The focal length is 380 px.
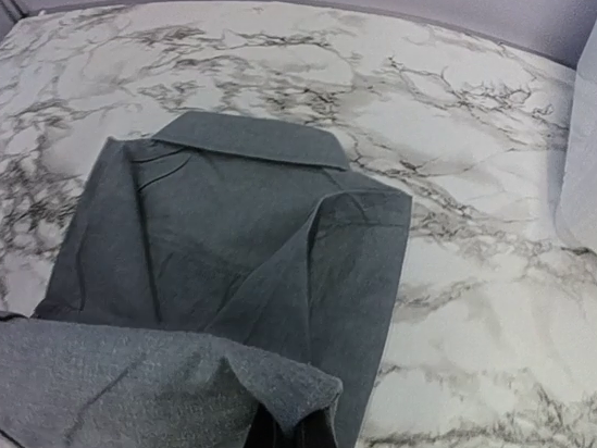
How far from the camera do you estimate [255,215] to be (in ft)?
0.902

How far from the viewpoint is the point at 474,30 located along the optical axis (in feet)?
1.179

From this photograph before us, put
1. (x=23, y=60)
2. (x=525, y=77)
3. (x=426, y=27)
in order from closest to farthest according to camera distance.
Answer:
(x=525, y=77), (x=426, y=27), (x=23, y=60)

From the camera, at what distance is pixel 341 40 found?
35.0cm

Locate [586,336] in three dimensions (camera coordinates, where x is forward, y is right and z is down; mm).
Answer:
(219, 221, 84)

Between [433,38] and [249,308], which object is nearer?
[249,308]

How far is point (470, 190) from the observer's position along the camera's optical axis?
27.4 centimetres

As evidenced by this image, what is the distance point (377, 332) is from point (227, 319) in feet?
0.330

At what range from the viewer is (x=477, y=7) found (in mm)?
331

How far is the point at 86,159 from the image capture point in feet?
1.047

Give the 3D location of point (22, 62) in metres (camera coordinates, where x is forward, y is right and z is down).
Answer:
(0.413, -0.404, -0.242)

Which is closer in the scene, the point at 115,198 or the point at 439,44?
the point at 115,198

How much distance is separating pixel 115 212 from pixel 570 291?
370mm

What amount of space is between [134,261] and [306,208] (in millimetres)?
136

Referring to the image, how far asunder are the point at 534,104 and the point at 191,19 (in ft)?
1.271

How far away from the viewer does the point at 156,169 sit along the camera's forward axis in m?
0.301

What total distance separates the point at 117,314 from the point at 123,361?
156 mm

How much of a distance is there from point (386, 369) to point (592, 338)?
0.169 m

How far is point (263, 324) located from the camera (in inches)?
9.46

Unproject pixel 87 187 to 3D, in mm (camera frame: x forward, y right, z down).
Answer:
(305, -193, -34)

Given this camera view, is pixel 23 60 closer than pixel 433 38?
No

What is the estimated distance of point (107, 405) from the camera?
112 millimetres

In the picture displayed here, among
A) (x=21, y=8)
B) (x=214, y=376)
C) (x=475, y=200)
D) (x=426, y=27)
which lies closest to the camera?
(x=214, y=376)
